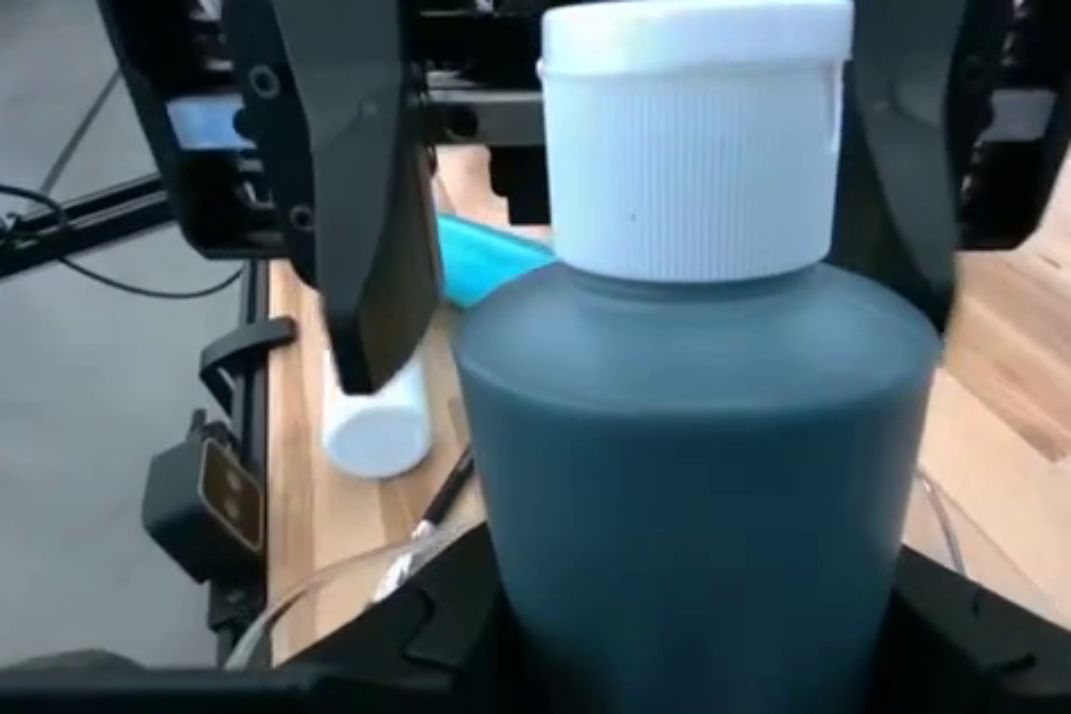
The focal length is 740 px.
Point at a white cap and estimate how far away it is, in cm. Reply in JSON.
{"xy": [688, 80], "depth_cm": 5.7}
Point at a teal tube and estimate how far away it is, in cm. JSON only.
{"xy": [489, 256], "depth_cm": 40.3}
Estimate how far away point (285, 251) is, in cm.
15.5
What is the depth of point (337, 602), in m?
0.308
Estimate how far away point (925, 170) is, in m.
0.093
